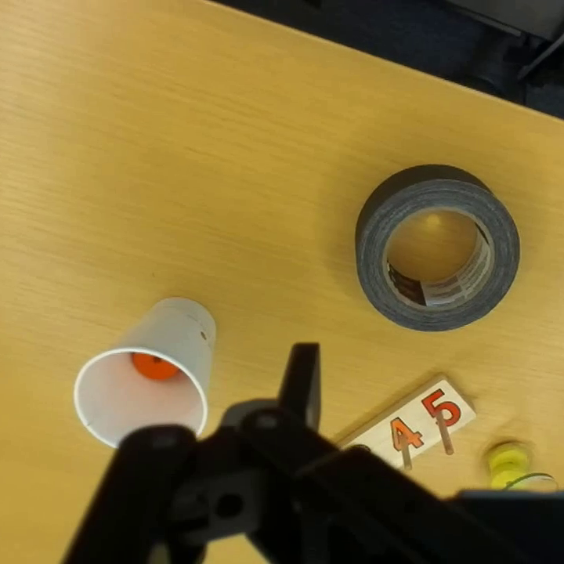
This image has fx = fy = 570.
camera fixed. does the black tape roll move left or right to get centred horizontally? left
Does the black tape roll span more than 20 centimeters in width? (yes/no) no
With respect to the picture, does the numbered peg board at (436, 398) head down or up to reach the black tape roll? up
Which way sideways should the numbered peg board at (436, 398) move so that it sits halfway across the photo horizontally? left
